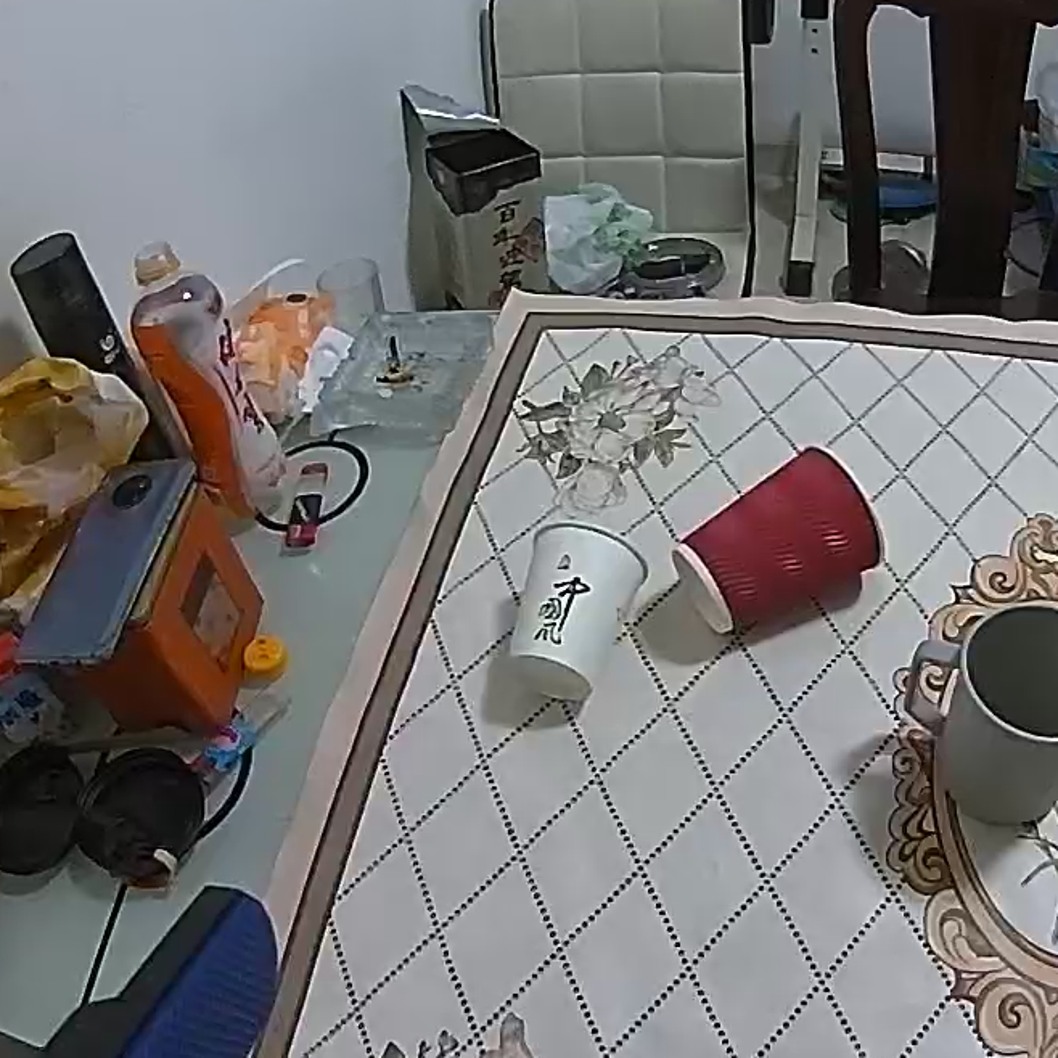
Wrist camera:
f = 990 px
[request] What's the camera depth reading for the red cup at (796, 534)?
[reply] 58.4cm
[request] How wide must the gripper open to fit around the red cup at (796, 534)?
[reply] 7.5cm
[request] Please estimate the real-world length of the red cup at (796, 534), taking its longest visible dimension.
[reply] 11.8cm
